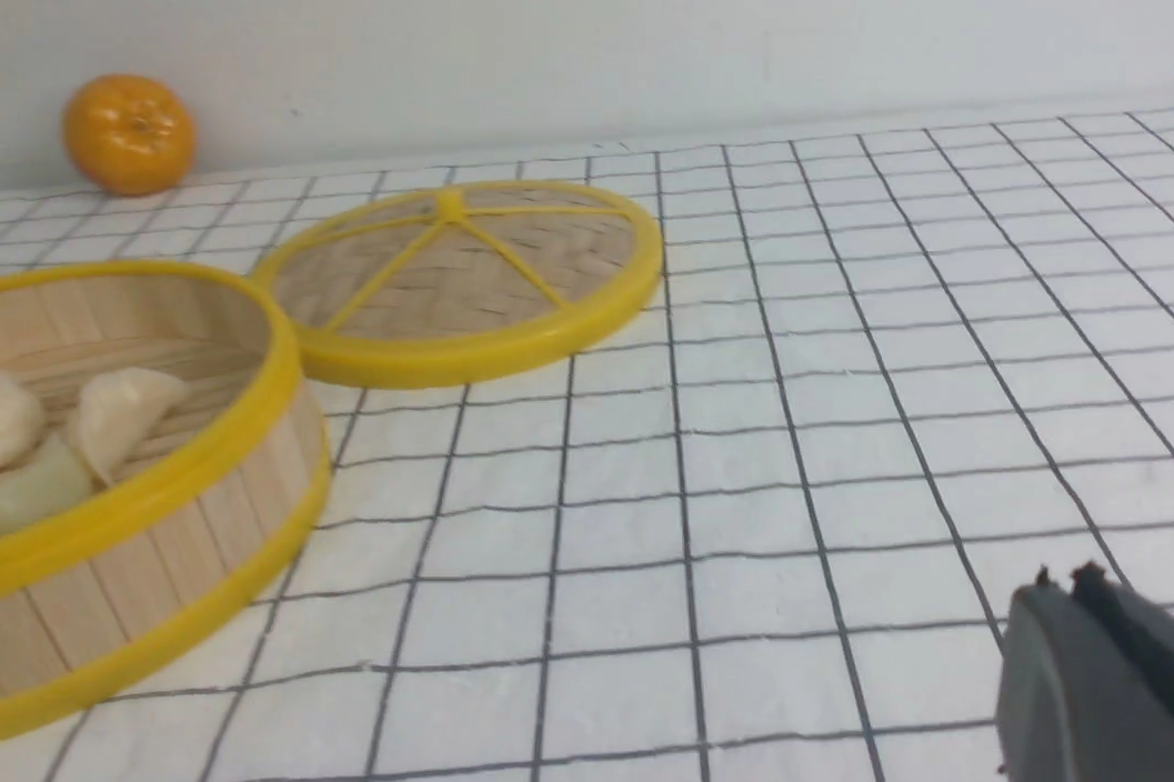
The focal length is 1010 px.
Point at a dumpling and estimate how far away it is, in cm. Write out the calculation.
Position in the image: (129, 395)
Opposite edges: (87, 383), (147, 434)
Size in the image = sqrt((147 - 87)^2 + (434 - 383)^2) = 79 px
Actual size ≈ 2.9 cm
Depth = focal length * actual size / size in the image = 1010 * 2.9 / 79 = 37.1 cm
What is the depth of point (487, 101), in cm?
73.7
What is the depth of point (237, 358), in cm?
44.3
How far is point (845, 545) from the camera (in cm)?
35.8
